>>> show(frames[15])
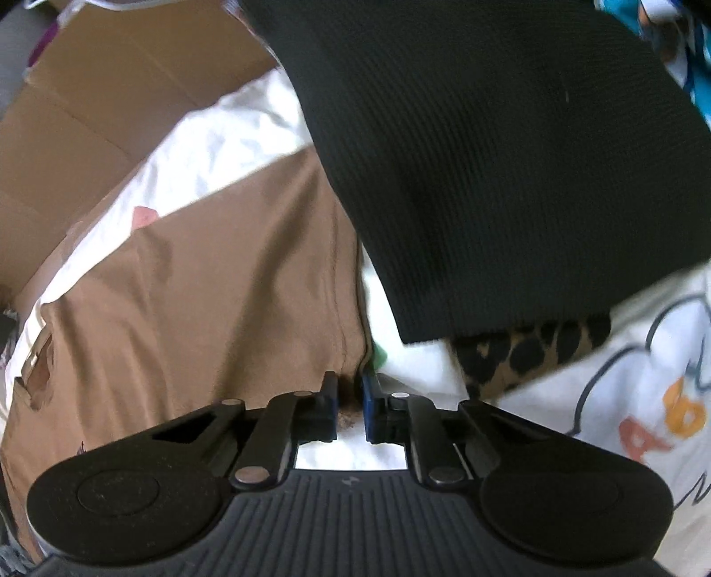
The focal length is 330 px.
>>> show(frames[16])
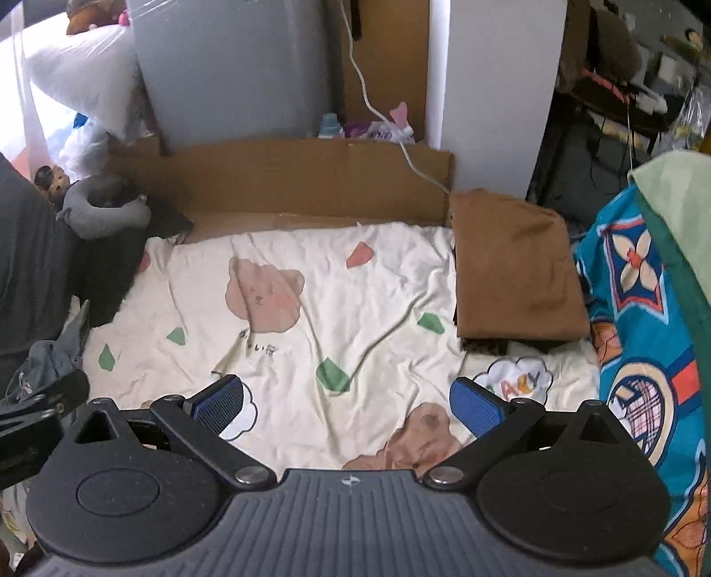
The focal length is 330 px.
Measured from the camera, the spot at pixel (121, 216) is 0.733 m away.
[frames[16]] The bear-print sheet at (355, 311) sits 0.684 m from the camera.
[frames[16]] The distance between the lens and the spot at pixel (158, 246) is 0.788 m.
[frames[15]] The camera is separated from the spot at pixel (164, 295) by 0.220 m.
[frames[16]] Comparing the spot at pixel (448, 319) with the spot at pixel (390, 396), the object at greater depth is the spot at pixel (448, 319).
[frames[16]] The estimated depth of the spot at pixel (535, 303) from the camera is 0.560 m.
